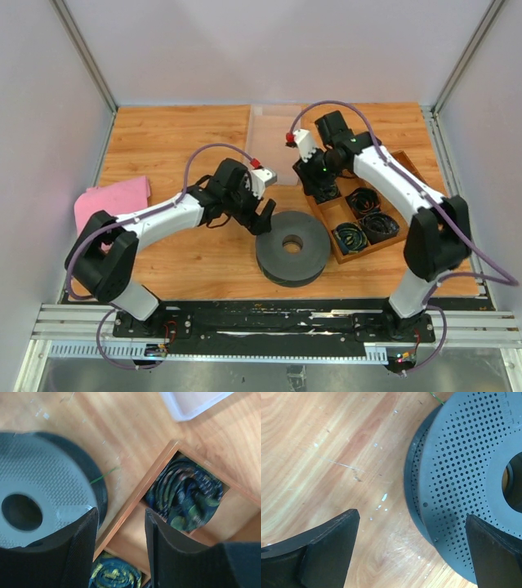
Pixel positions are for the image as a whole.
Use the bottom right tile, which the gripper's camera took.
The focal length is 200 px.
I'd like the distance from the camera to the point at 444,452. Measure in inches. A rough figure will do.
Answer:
6 inches
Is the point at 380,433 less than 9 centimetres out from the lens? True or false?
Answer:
false
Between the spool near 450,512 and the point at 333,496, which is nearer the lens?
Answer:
the spool near 450,512
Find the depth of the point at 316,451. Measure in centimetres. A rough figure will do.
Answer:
20 centimetres
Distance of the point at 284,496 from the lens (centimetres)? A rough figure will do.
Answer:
20 centimetres
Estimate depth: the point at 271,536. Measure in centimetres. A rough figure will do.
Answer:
21 centimetres
